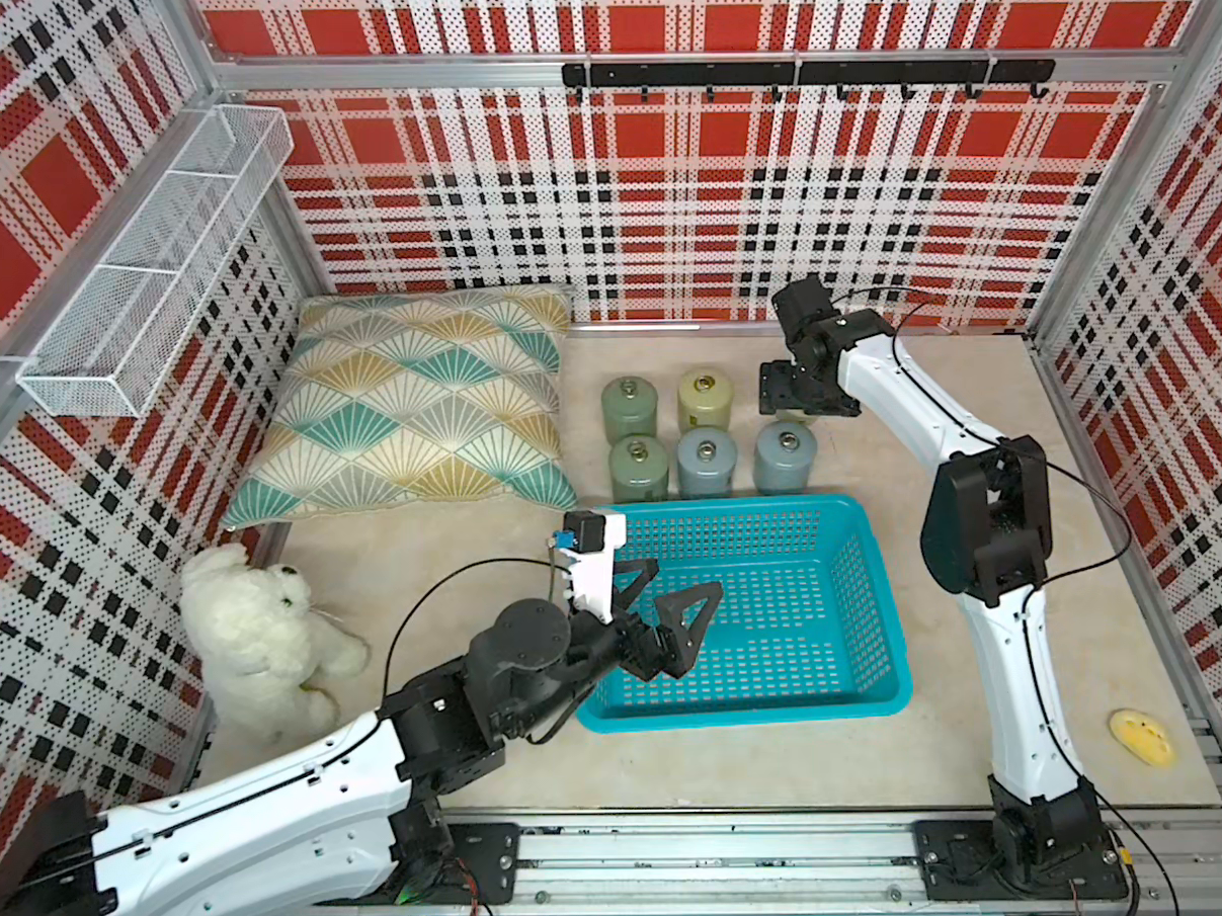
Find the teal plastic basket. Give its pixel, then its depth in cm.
(801, 627), 91.2 cm
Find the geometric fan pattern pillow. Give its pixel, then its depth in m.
(437, 397), 0.936 m
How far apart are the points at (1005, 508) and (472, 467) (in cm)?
59.9
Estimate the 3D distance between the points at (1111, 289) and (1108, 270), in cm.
3.5
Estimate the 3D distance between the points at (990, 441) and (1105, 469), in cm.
64.0
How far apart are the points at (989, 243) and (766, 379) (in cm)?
47.5
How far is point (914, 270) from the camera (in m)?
1.212
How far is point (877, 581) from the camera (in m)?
0.842
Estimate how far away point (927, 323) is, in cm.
127.2
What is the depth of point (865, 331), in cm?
76.2
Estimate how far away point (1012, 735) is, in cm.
64.8
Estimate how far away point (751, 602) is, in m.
0.936
